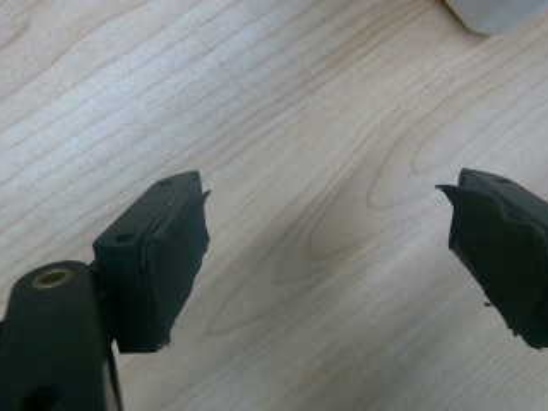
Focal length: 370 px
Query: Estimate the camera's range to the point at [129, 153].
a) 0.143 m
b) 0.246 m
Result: a) 0.143 m
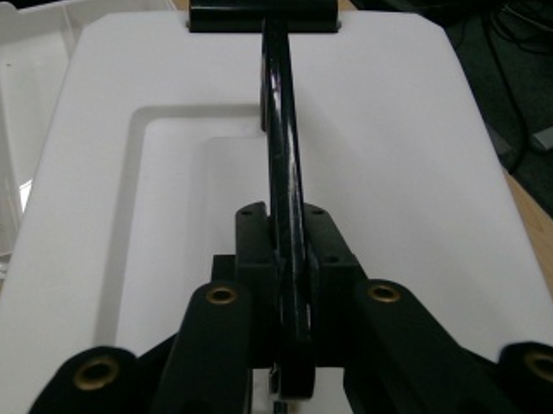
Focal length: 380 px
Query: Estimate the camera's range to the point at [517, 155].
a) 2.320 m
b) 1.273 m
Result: b) 1.273 m
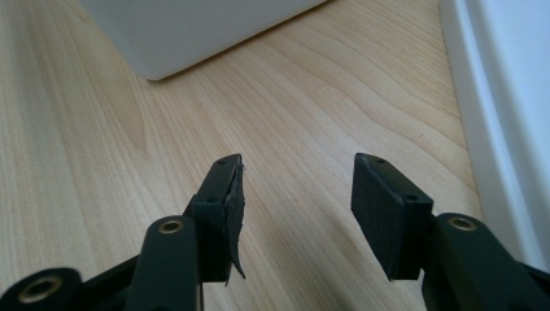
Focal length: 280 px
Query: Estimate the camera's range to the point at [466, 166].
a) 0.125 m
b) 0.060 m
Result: a) 0.125 m
